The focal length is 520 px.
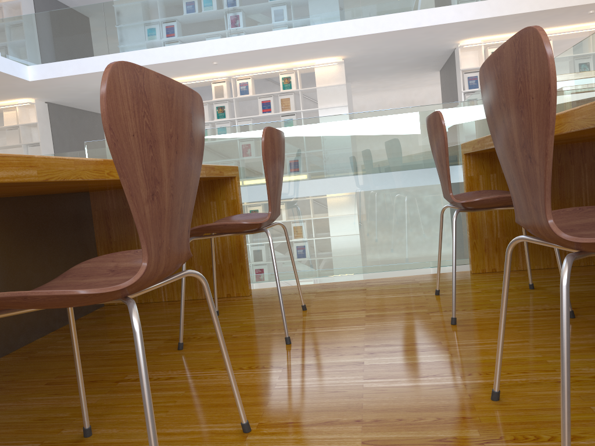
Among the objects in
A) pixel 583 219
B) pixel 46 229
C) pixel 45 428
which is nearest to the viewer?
pixel 583 219

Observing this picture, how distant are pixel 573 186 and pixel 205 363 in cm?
179

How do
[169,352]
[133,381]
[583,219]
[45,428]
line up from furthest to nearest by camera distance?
[169,352] → [133,381] → [45,428] → [583,219]

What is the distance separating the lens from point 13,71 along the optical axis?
724 centimetres

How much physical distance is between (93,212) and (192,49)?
17.3ft

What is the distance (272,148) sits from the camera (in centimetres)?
167

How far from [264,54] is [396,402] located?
6.82 metres

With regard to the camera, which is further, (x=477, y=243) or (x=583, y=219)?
(x=477, y=243)

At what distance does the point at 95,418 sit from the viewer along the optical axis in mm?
1223

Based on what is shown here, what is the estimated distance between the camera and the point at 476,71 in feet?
26.1

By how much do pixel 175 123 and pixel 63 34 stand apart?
7.88 meters

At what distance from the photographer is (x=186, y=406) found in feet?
4.07

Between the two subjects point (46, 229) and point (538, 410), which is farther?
point (46, 229)

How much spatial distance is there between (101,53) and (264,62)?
7.75 feet

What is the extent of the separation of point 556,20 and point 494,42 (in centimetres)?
85

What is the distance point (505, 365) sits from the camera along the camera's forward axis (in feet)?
4.25

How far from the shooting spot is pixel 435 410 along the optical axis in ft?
3.58

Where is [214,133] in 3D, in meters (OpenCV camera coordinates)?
(-0.40, -0.43, 2.47)

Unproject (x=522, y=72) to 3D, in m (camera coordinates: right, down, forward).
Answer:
(0.32, -0.22, 0.74)

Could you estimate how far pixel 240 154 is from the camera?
247 centimetres

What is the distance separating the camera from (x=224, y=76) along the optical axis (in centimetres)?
820

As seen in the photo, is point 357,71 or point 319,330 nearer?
point 319,330

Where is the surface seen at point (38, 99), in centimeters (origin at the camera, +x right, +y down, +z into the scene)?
(-448, -213, 891)
